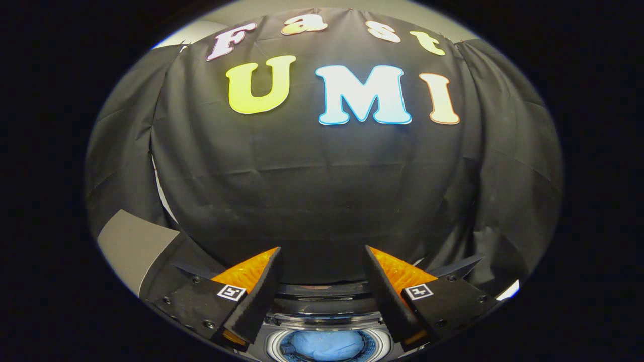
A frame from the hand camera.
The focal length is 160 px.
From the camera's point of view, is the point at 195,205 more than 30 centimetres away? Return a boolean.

True

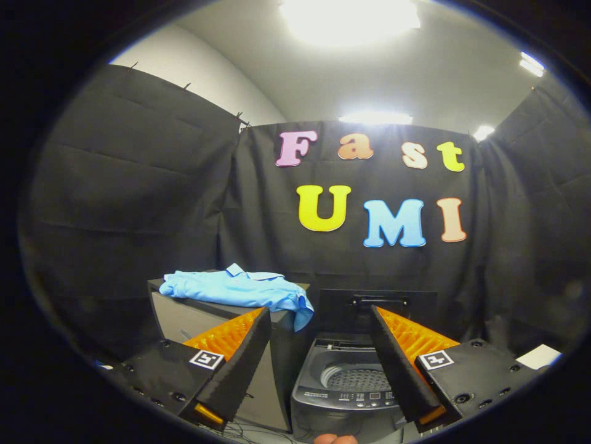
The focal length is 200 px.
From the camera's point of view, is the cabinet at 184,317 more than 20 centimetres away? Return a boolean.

True

